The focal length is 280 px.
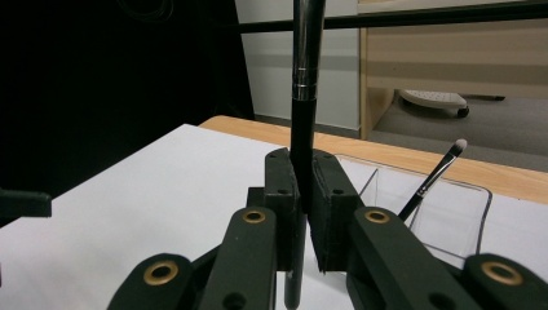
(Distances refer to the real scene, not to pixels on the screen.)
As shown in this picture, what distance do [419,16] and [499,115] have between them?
44.84 inches

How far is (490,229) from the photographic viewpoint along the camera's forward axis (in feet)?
0.962

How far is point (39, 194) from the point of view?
0.893 ft

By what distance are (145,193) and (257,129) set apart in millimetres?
267

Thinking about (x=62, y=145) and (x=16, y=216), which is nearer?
(x=16, y=216)

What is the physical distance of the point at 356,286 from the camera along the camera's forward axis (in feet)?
0.226

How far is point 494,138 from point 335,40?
0.968 m

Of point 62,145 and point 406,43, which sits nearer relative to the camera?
point 62,145

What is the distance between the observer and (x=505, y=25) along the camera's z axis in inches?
41.78

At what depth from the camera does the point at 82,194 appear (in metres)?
0.469

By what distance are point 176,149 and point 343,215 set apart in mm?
526

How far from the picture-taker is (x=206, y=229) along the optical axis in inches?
14.07

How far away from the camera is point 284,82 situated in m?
1.682

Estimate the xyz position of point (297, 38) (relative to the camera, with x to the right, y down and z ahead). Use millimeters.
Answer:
(7, -31, 75)

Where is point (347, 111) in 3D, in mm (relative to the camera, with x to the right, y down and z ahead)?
(411, -240, 1569)

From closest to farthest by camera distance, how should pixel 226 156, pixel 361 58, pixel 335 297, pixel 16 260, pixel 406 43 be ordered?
pixel 335 297 < pixel 16 260 < pixel 226 156 < pixel 406 43 < pixel 361 58

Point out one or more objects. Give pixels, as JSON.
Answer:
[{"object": "black brush handle", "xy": [304, 109]}]

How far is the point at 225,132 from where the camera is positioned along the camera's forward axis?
62.7cm
